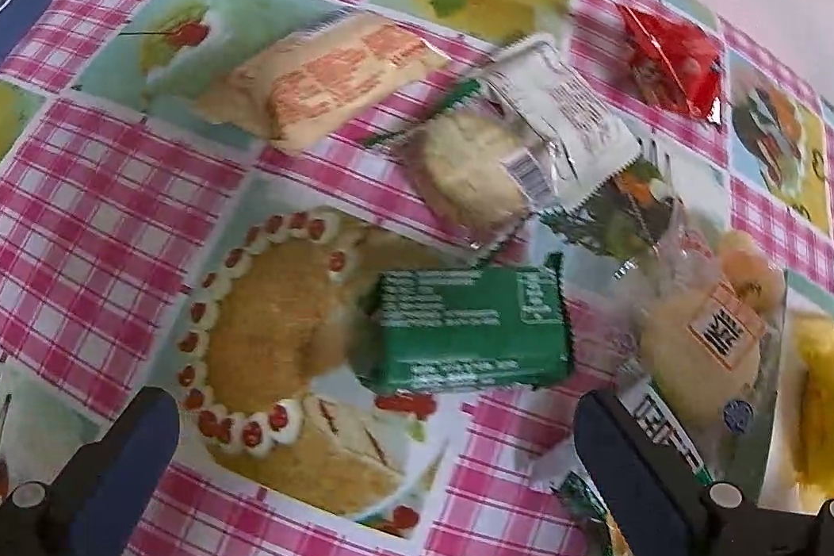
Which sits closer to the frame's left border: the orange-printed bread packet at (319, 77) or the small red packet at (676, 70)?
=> the orange-printed bread packet
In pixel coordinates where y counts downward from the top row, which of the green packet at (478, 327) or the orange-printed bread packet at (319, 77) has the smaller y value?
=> the orange-printed bread packet
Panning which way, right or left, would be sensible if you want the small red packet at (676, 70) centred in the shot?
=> right
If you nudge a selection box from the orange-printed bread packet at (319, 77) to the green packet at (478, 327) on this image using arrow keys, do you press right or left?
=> right
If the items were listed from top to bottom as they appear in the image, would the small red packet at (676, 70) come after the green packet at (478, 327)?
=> no
